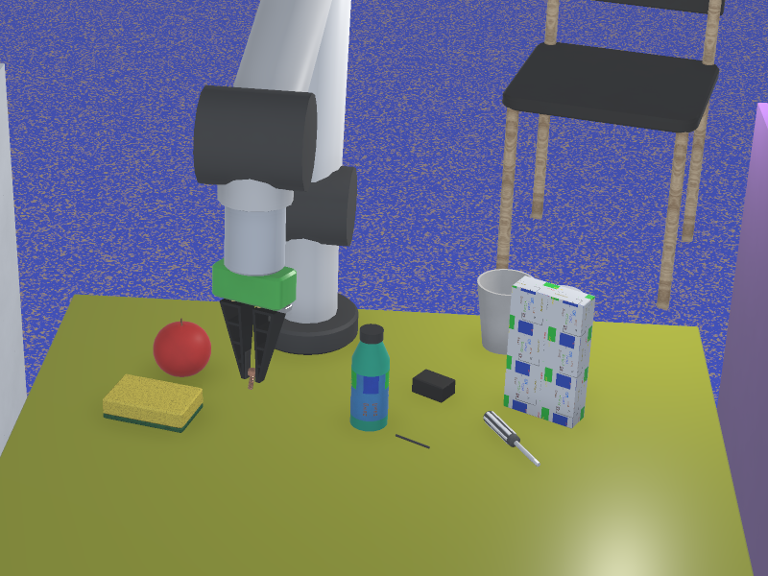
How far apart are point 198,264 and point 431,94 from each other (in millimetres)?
1310

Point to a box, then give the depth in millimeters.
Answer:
[548, 350], 2268 millimeters

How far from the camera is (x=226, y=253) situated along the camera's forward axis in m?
1.993

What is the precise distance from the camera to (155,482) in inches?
84.80

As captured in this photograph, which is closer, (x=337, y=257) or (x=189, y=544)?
(x=189, y=544)

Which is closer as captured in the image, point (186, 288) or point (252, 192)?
point (252, 192)

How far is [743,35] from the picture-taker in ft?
19.266

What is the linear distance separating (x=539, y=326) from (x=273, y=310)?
407mm

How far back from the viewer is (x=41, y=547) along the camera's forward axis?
202.7 centimetres

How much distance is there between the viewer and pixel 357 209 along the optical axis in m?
4.541

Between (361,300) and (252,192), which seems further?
(361,300)

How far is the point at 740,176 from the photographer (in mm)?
4815

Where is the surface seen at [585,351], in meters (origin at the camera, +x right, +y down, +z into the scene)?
(0.253, 0.080, 2.262)

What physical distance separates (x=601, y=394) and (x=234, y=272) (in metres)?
0.617

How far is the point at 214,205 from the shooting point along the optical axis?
14.875 ft

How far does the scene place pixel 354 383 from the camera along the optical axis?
2253 millimetres

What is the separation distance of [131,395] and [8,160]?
0.427 metres

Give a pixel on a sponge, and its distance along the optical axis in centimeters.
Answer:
[153, 403], 226.3 centimeters

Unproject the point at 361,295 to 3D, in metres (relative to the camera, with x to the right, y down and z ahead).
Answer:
(-0.052, 0.016, 4.118)
